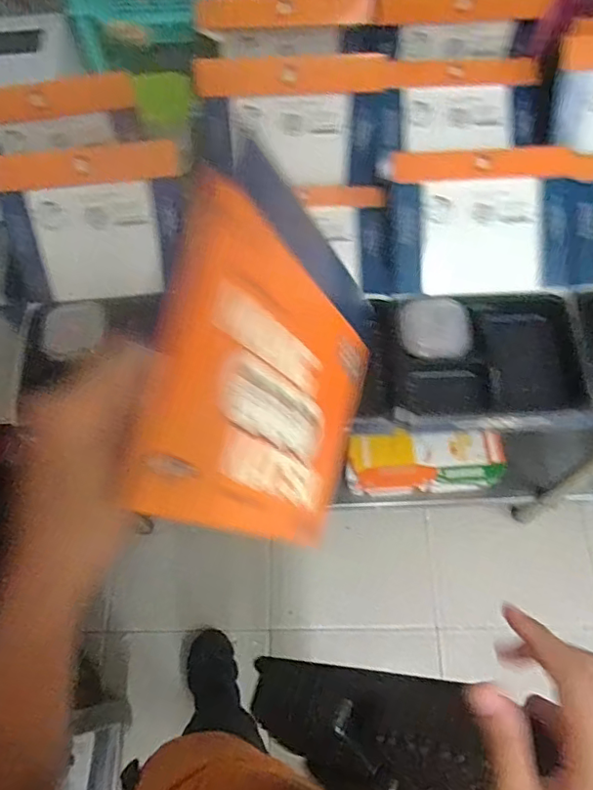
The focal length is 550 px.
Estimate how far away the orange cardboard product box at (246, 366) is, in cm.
35.3
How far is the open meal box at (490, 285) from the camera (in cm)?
66.7
